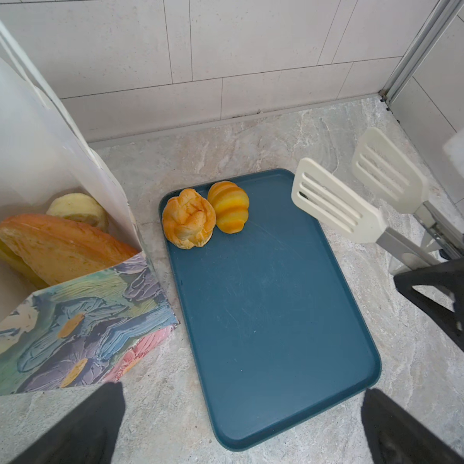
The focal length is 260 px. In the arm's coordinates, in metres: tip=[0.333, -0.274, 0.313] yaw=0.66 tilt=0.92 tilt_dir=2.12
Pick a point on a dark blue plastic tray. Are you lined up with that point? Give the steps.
Dark blue plastic tray: at (267, 313)
Going straight down, the gripper lands at: (208, 384)
Error right in the image ~ 0.087 m
Error up in the image ~ 0.094 m
Image right, in the arm's axes = (cos(yaw), sin(yaw)) = (cos(0.66), sin(0.66)) = (0.790, 0.613)
Image up, in the arm's axes = (-sin(yaw), cos(yaw)) = (-0.613, 0.790)
Move = error right * image right + error up * image up = 0.087 * (0.790, 0.613) + 0.094 * (-0.613, 0.790) = (0.011, 0.128) m
Goal = tip + move = (0.333, -0.274) + (0.011, 0.128) = (0.344, -0.146) m
Length of the move = sqrt(0.011**2 + 0.128**2) = 0.128 m
Lined up (within 0.02 m)? 0.128 >= 0.02, so no
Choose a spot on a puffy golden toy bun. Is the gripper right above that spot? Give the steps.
Puffy golden toy bun: at (188, 219)
Going straight down, the gripper lands at: (208, 384)
Error right in the image ~ -0.045 m
Error up in the image ~ 0.215 m
Image right, in the arm's axes = (cos(yaw), sin(yaw)) = (cos(0.66), sin(0.66)) = (0.790, 0.613)
Image up, in the arm's axes = (-sin(yaw), cos(yaw)) = (-0.613, 0.790)
Move = error right * image right + error up * image up = -0.045 * (0.790, 0.613) + 0.215 * (-0.613, 0.790) = (-0.167, 0.142) m
Goal = tip + move = (0.333, -0.274) + (-0.167, 0.142) = (0.166, -0.132) m
Length of the move = sqrt((-0.167)**2 + 0.142**2) = 0.219 m
Lined up (within 0.02 m)? 0.219 >= 0.02, so no
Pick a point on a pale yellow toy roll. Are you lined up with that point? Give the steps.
Pale yellow toy roll: at (77, 207)
Going straight down, the gripper lands at: (208, 384)
Error right in the image ~ -0.158 m
Error up in the image ~ 0.168 m
Image right, in the arm's axes = (cos(yaw), sin(yaw)) = (cos(0.66), sin(0.66)) = (0.790, 0.613)
Image up, in the arm's axes = (-sin(yaw), cos(yaw)) = (-0.613, 0.790)
Move = error right * image right + error up * image up = -0.158 * (0.790, 0.613) + 0.168 * (-0.613, 0.790) = (-0.228, 0.036) m
Goal = tip + move = (0.333, -0.274) + (-0.228, 0.036) = (0.105, -0.238) m
Length of the move = sqrt((-0.228)**2 + 0.036**2) = 0.231 m
Lined up (within 0.02 m)? 0.231 >= 0.02, so no
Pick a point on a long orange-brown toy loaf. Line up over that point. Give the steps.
Long orange-brown toy loaf: at (62, 244)
Going straight down, the gripper lands at: (208, 384)
Error right in the image ~ -0.148 m
Error up in the image ~ 0.114 m
Image right, in the arm's axes = (cos(yaw), sin(yaw)) = (cos(0.66), sin(0.66)) = (0.790, 0.613)
Image up, in the arm's axes = (-sin(yaw), cos(yaw)) = (-0.613, 0.790)
Move = error right * image right + error up * image up = -0.148 * (0.790, 0.613) + 0.114 * (-0.613, 0.790) = (-0.187, -0.001) m
Goal = tip + move = (0.333, -0.274) + (-0.187, -0.001) = (0.146, -0.275) m
Length of the move = sqrt((-0.187)**2 + (-0.001)**2) = 0.187 m
Lined up before moving (within 0.02 m)? 0.187 >= 0.02, so no
